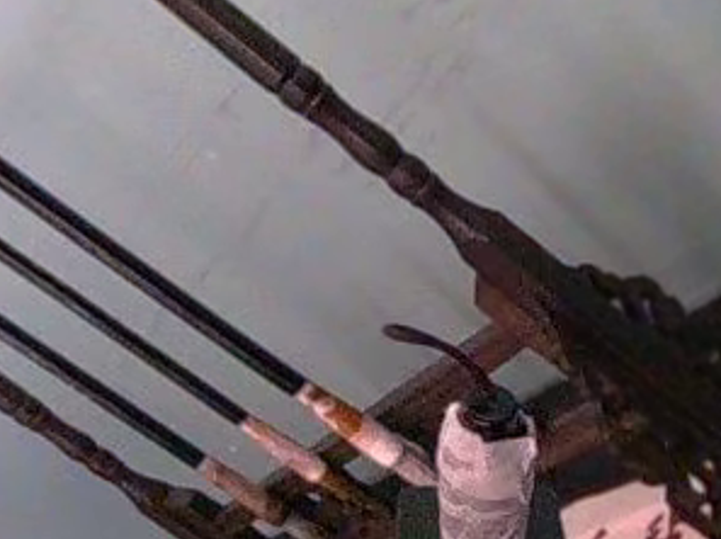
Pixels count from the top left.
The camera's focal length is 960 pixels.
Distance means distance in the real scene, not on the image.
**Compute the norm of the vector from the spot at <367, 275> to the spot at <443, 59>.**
0.146 meters

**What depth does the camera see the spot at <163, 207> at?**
0.513 meters

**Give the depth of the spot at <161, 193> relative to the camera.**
0.504 meters

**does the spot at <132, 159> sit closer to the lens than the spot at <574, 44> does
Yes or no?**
no

